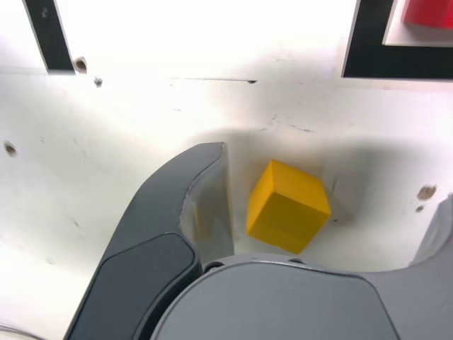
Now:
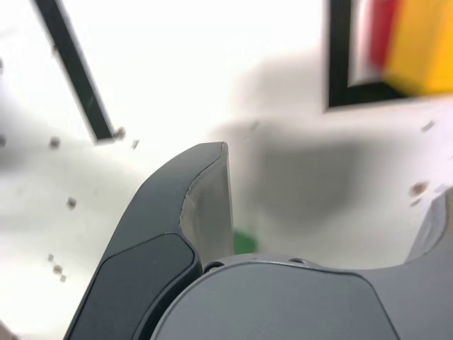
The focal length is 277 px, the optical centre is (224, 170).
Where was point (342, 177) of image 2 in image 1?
[344, 166]
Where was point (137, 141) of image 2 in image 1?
[100, 80]
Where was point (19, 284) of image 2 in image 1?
out of view
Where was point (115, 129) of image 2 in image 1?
[73, 58]
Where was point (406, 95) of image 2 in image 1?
[445, 75]
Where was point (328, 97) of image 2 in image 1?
[350, 61]
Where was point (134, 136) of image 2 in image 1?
[96, 73]
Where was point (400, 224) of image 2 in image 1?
[395, 232]
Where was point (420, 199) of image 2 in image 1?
[425, 206]
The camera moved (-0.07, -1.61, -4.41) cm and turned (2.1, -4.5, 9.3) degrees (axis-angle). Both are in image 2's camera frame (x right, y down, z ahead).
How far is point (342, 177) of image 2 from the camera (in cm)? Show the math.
In image 1: (344, 166)
Lens distortion: small
Without the rotation = (344, 166) rotated by (-2.1, 4.5, -9.3) degrees = (369, 154)
Parallax in x = 369 − 342 = 27 px
Pixels from centre = 369 − 224 = 145 px
Depth = (focal length × move right − pixels from centre × move ahead) ÷ parallax = (277 × (-0.07) − 145 × (-4.41)) ÷ 27 = (-19.39 − (-639.45)) ÷ 27 = 620.06 ÷ 27 = 23.0 cm
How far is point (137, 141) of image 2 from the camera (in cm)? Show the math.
In image 1: (100, 80)
Lens distortion: small
Without the rotation = (100, 80) rotated by (-2.1, 4.5, -9.3) degrees = (115, 112)
Parallax in y = 112 − 141 = -29 px
Pixels from centre = 112 − 170 = -58 px
Depth = (focal length × move down − pixels from centre × move ahead) ÷ parallax = (277 × (-1.61) − (-58) × (-4.41)) ÷ (-29) = (-445.97 − 255.78) ÷ (-29) = -701.75 ÷ (-29) = 24.2 cm
